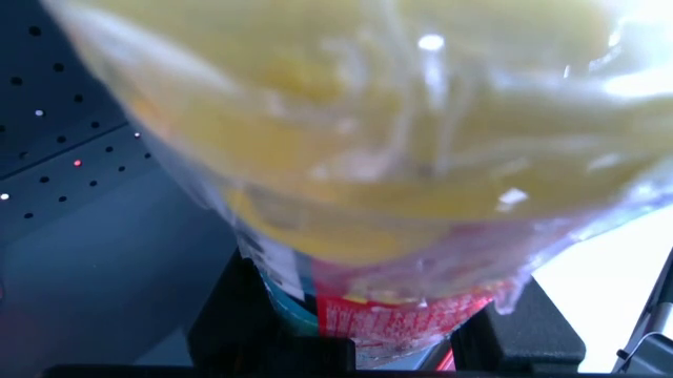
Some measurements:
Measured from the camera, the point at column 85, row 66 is 0.245 m away.
